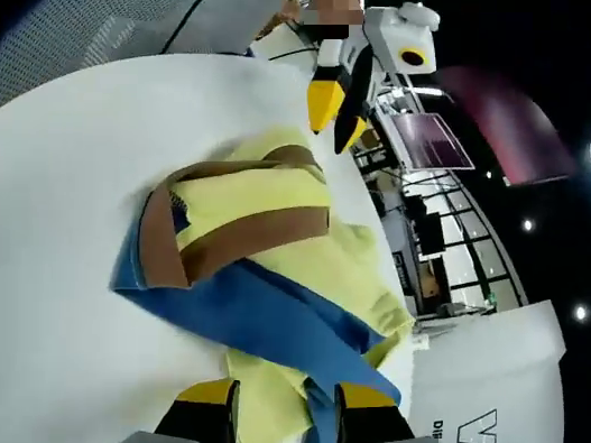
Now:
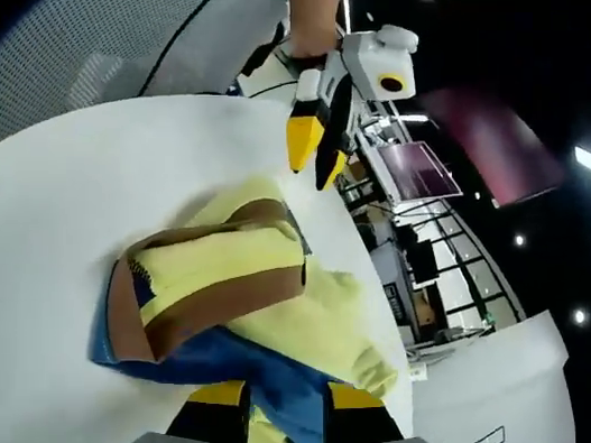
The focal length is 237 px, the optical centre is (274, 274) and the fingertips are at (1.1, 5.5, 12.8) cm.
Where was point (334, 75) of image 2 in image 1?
[355, 45]
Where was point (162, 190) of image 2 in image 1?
[188, 138]
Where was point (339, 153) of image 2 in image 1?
[358, 119]
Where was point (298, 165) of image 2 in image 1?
[319, 126]
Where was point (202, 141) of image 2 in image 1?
[223, 99]
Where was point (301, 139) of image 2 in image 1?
[321, 102]
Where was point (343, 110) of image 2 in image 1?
[364, 78]
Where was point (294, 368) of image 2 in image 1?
[314, 310]
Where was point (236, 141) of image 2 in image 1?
[256, 100]
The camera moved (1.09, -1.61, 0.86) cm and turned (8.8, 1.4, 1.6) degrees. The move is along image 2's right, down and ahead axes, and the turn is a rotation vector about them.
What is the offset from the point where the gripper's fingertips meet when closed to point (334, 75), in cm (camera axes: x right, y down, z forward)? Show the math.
Match in image 1: (355, 45)
Lens distortion: too large to triangulate
Depth ≈ 16.7 cm
Right of the camera ≈ 6.0 cm
Down from the camera ≈ -19.9 cm
Offset = (right, down, depth) - fingertips = (6.0, -19.9, 16.7) - (1.1, 5.5, 12.8) = (4.9, -25.4, 3.9) cm
Would closing now pinch that exact spot? no
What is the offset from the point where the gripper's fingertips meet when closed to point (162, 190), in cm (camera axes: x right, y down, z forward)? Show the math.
Match in image 1: (188, 138)
Lens distortion: significant, but it mostly cancels in the depth
Corrected for the turn = (188, 138) rotated by (-8.8, -1.4, -1.6) degrees = (185, 184)
Shift in x = 185 - 162 = 23 px
Pixels from centre = 185 - 274 = -89 px
Depth = (focal length * move right - pixels from centre * move ahead) / shift = (237 * 1.09 - (-89) * 0.86) / 23 = (258.33 - (-76.54)) / 23 = 334.87 / 23 = 14.6 cm
Right of the camera ≈ -8.0 cm
Down from the camera ≈ -6.0 cm
Offset = (right, down, depth) - fingertips = (-8.0, -6.0, 14.6) - (1.1, 5.5, 12.8) = (-9.1, -11.5, 1.8) cm
Would closing now pinch that exact spot? no
